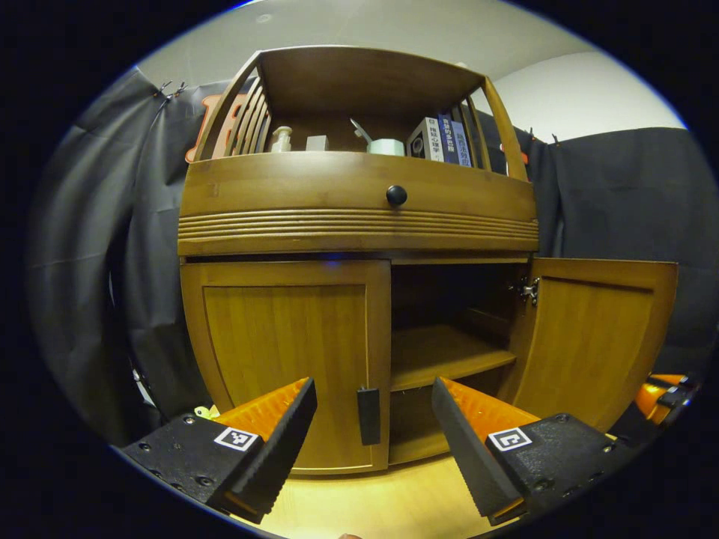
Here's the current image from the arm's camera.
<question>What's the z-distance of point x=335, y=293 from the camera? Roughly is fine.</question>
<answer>0.29 m.</answer>
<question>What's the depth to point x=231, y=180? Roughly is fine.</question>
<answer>0.24 m.</answer>
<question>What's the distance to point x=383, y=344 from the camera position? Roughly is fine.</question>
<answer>0.31 m.</answer>
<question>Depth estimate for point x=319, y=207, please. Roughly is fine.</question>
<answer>0.26 m.</answer>
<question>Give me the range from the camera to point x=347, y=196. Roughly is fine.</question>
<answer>0.27 m.</answer>
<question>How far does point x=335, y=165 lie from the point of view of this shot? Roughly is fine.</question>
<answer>0.26 m.</answer>
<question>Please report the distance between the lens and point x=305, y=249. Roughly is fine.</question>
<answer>0.26 m.</answer>
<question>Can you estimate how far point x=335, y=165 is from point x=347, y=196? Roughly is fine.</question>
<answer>0.05 m.</answer>
